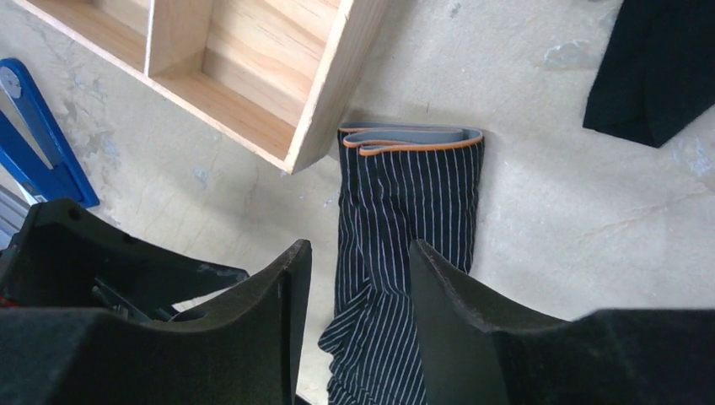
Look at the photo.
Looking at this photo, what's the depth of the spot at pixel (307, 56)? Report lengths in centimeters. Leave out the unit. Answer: 22.8
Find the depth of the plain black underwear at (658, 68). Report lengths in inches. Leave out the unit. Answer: 5.9
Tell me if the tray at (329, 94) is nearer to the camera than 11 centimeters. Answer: no
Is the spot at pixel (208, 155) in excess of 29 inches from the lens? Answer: no
